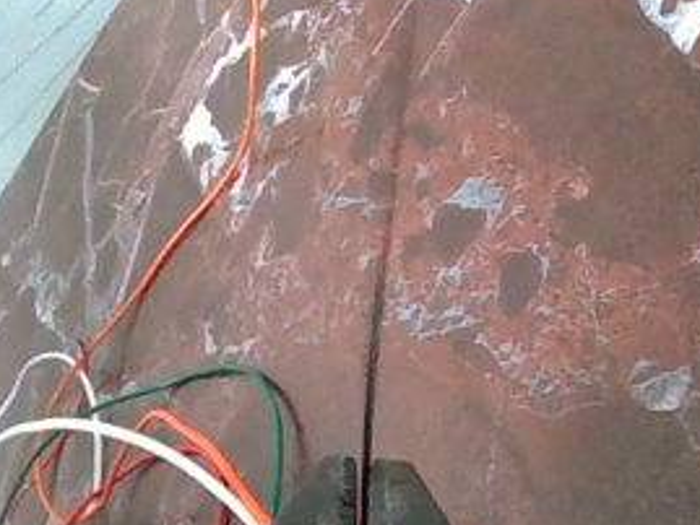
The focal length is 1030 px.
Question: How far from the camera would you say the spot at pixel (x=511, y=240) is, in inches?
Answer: Estimated at 8 inches.

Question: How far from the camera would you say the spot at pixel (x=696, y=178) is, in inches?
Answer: Estimated at 6 inches.

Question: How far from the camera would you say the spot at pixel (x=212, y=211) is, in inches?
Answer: Estimated at 12 inches.

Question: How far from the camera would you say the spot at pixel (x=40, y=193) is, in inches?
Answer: Estimated at 19 inches.

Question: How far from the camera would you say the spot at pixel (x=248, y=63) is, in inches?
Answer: Estimated at 13 inches.

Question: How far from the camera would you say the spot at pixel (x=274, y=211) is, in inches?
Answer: Estimated at 11 inches.

